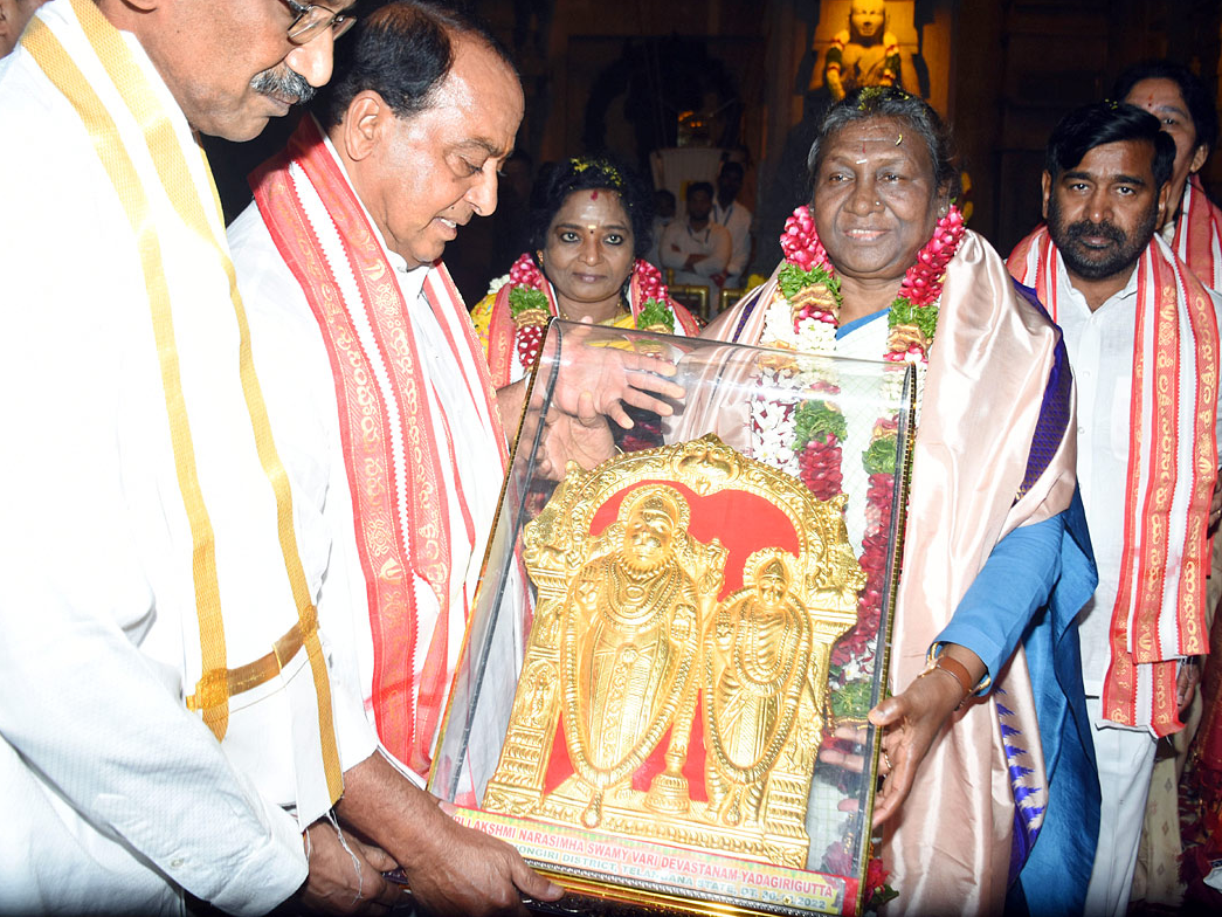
- the woman wearing flower garland at (578, 266)/the eyeglasses at (302, 11) closer to camera: eyeglasses
- the golden idol figure at (676, 653)/point (1070, 302) closer to camera: golden idol figure at (676, 653)
- the red bordered shawl at (381, 420)/point (1106, 634) closer to camera: red bordered shawl at (381, 420)
- the small golden figure at (630, 645)/point (1144, 595) closer to camera: small golden figure at (630, 645)
- point (349, 625) z-depth (mm): 1126
- the red bordered shawl at (381, 420)–the eyeglasses at (302, 11) distance (mm): 356
